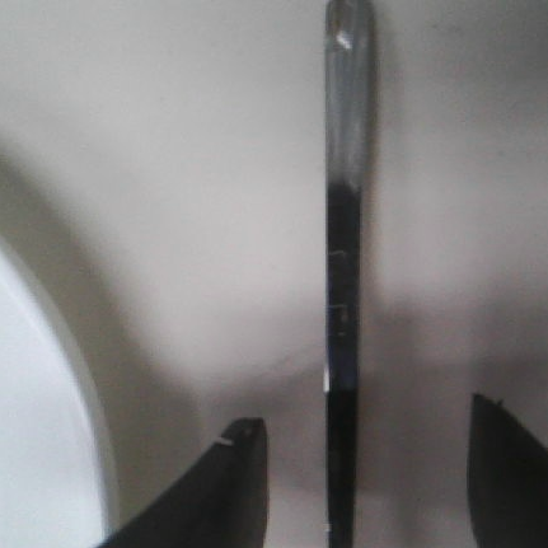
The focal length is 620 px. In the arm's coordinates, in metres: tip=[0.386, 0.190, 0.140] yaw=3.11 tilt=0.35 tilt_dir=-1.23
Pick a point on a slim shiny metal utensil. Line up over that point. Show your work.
Slim shiny metal utensil: at (347, 43)
Going straight down, the gripper lands at: (386, 436)
Error right in the image ≈ -0.005 m
Error up in the image ≈ 0.081 m
Image right, in the arm's axes = (cos(yaw), sin(yaw)) = (cos(3.11), sin(3.11)) = (-1.000, 0.032)
Image up, in the arm's axes = (-sin(yaw), cos(yaw)) = (-0.032, -1.000)
Move = error right × image right + error up × image up = -0.005 × (-1.000, 0.032) + 0.081 × (-0.032, -1.000) = (0.002, -0.081) m
Goal = tip + move = (0.386, 0.190) + (0.002, -0.081) = (0.388, 0.109) m
Length of the move = √(0.002² + (-0.081)²) = 0.081 m
Already lined up (within 0.02 m)? 0.081 ≥ 0.02, so no
